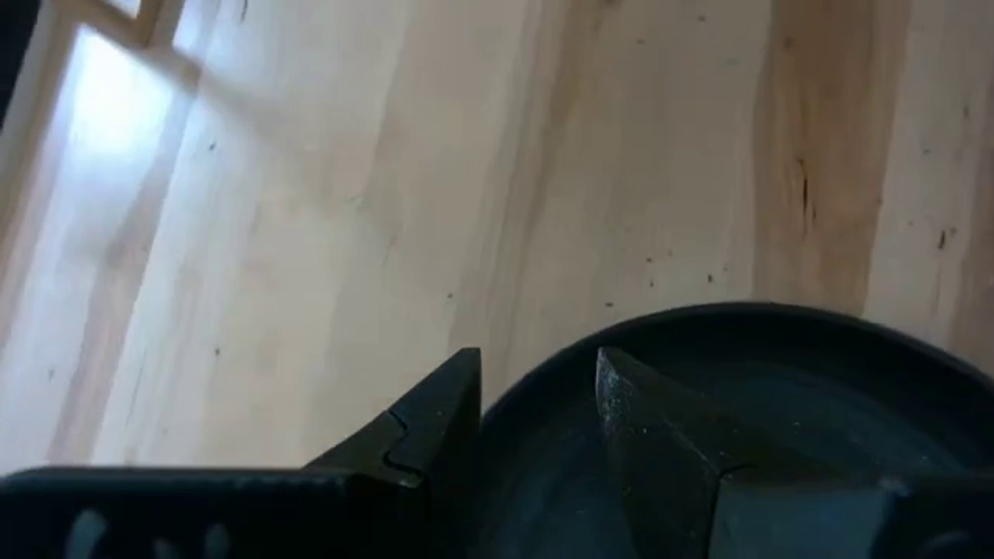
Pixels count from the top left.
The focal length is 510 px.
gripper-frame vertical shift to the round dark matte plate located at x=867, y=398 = Down by 21 mm
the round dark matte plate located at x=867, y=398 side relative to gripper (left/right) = Right
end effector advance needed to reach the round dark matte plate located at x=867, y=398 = 23 mm
